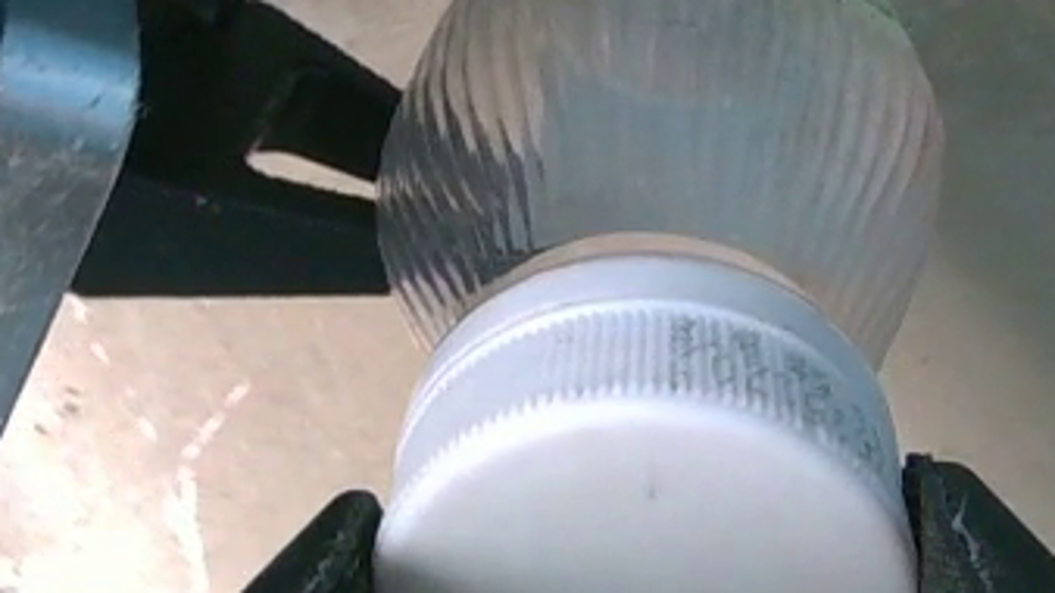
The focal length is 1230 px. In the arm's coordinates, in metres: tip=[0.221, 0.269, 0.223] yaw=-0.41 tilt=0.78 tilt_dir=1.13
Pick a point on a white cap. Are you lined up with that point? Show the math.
White cap: pixel (641, 585)
Spot straight below the gripper: (633, 510)
Error right in the image ≈ -0.001 m
Error up in the image ≈ -0.003 m
Image right, in the arm's axes = (cos(yaw), sin(yaw)) = (cos(-0.41), sin(-0.41)) = (0.917, -0.399)
Image up, in the arm's axes = (-sin(yaw), cos(yaw)) = (0.399, 0.917)
Move = error right × image right + error up × image up = -0.001 × (0.917, -0.399) + (-0.003) × (0.399, 0.917) = (-0.002, -0.002) m
Target = tip + move = (0.221, 0.269) + (-0.002, -0.002) = (0.219, 0.267) m
Length of the move = √((-0.002)² + (-0.002)²) = 0.003 m
Lined up (within 0.02 m)? 0.003 < 0.02, so yes
